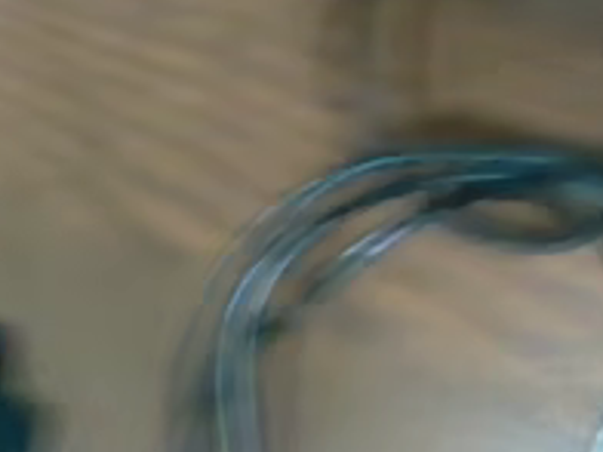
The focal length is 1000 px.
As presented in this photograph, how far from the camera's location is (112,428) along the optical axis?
1.122ft

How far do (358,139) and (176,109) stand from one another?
7.6 cm

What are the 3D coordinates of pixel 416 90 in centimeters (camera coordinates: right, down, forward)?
(3.2, -3.7, 28.3)

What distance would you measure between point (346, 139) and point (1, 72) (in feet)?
0.569

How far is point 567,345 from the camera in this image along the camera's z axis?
247mm

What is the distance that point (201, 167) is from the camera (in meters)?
0.329

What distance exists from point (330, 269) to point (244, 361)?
0.139 feet

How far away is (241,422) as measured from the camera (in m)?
0.307

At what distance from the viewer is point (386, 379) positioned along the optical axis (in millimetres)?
277

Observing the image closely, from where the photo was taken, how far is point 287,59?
0.312m

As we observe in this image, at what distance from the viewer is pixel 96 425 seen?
0.346 meters

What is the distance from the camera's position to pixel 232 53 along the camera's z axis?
0.326 metres

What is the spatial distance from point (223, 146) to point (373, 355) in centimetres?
8.9

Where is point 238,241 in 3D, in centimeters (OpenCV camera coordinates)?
(-2.0, 0.5, 31.6)

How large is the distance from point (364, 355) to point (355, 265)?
0.085ft

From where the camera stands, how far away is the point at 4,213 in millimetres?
391

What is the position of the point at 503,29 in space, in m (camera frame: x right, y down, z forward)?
(0.053, -0.051, 0.269)

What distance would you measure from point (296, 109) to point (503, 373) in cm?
10.4
